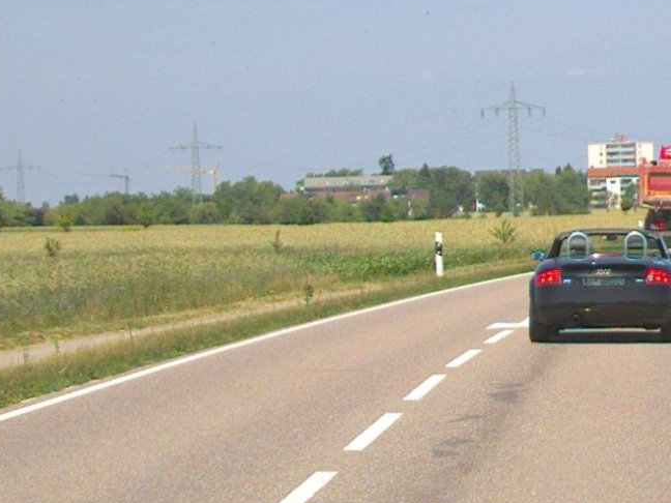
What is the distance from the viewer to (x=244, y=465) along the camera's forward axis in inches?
829

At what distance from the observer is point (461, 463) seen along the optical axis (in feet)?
69.3

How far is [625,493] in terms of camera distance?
62.1 feet

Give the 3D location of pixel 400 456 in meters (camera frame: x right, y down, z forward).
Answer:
(0.40, 1.25, 21.73)

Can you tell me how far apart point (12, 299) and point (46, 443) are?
125 feet

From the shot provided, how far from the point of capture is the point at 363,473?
20.2m

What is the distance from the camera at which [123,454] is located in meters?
21.9

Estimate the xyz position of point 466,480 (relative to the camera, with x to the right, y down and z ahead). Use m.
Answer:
(0.73, 1.27, 19.81)

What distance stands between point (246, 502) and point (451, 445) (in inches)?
180

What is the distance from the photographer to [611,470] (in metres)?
20.5

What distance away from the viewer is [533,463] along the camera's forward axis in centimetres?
2103

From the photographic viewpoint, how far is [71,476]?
65.9 ft

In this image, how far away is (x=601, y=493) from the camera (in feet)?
61.8

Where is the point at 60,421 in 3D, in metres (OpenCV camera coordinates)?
(-1.95, 1.20, 25.46)
